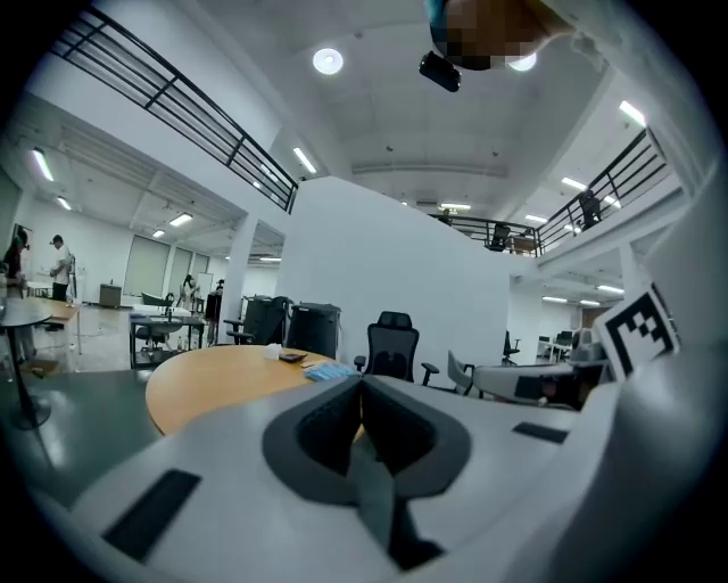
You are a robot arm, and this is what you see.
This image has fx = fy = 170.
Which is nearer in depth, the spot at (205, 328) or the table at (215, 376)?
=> the table at (215, 376)
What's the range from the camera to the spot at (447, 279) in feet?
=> 7.5 feet
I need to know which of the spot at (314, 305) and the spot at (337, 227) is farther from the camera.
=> the spot at (337, 227)
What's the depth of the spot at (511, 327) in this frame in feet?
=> 13.3 feet
